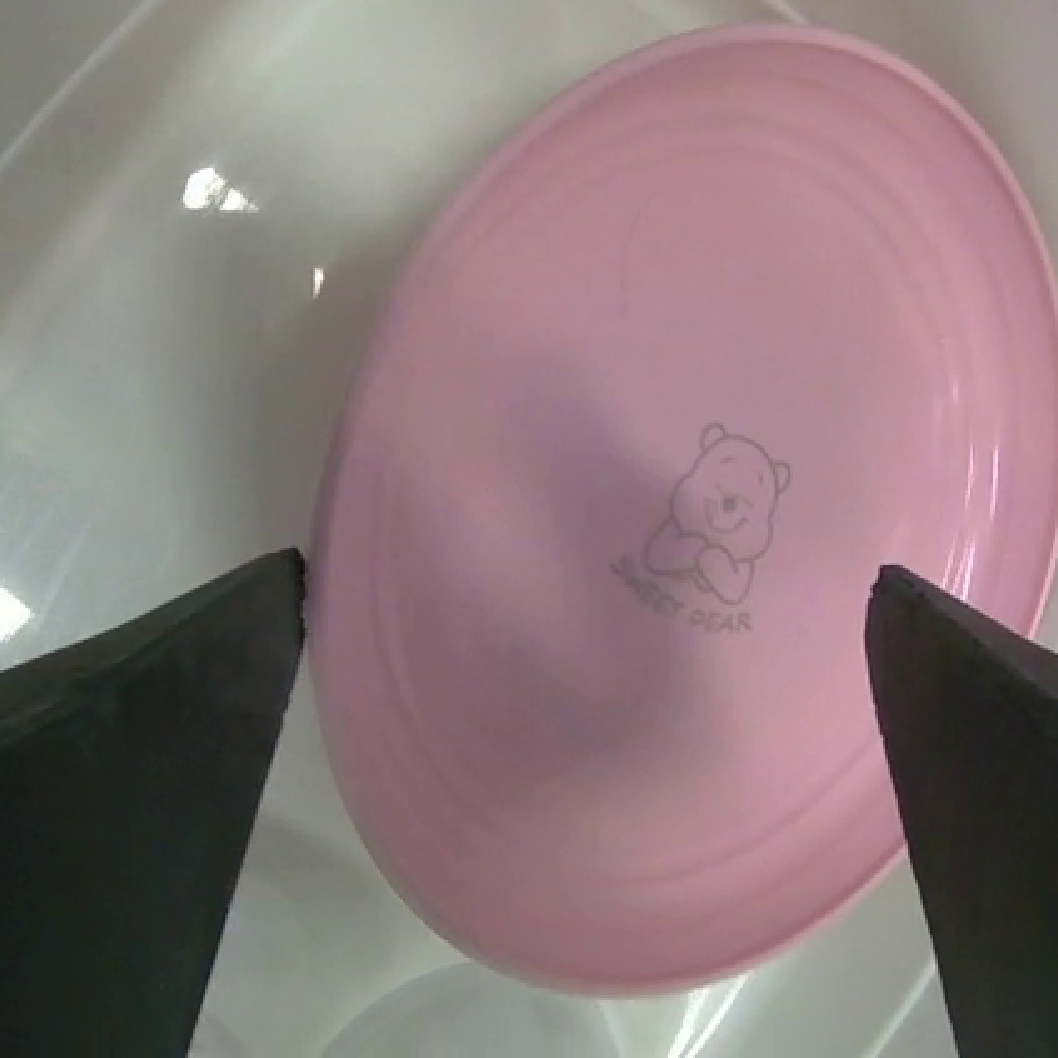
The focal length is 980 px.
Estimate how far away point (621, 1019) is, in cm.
25.6
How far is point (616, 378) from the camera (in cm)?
19.1
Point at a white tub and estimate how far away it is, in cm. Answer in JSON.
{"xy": [156, 108], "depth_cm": 17.7}
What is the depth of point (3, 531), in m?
0.183
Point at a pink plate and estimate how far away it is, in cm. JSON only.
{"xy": [716, 356], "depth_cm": 20.0}
